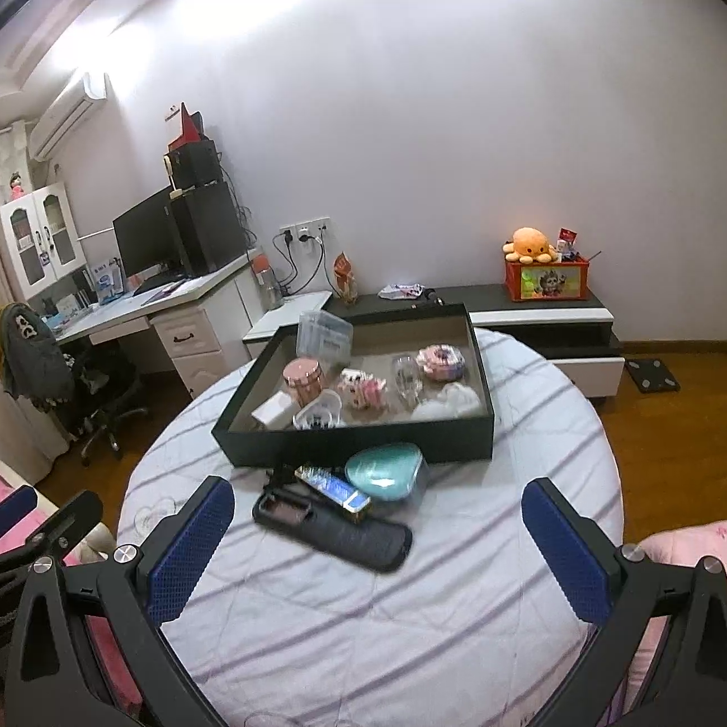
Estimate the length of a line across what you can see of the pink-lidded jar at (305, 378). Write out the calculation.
Real size: about 4.3 cm
Opposite edges: (290, 388), (321, 368)
Size in the image = sqrt((321 - 290)^2 + (388 - 368)^2) = 37 px
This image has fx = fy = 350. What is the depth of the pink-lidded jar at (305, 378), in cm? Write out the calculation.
Distance from the camera = focal length * real size / size in the image = 350 * 4.3 / 37 = 40.7 cm
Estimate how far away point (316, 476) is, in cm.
29.9
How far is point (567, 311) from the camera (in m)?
1.118
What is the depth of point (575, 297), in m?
1.179
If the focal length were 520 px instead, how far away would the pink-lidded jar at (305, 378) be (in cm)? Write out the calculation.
Distance from the camera = focal length * real size / size in the image = 520 * 4.3 / 37 = 60.4 cm
